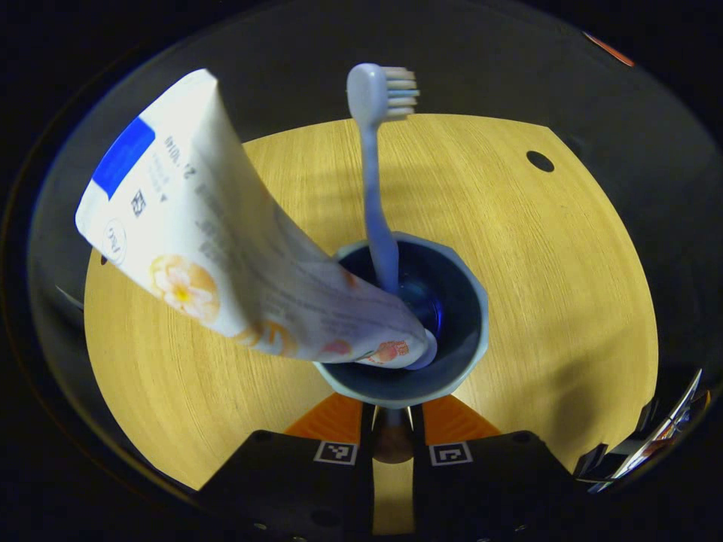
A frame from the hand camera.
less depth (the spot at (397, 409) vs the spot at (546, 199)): spot at (397, 409)
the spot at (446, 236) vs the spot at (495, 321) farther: spot at (446, 236)
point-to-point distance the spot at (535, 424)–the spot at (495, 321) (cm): 16.7
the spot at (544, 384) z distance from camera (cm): 18.8
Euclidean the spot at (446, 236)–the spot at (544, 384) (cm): 23.6
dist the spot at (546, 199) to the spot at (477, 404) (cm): 33.7
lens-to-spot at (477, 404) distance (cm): 19.3
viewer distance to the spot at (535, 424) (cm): 17.0
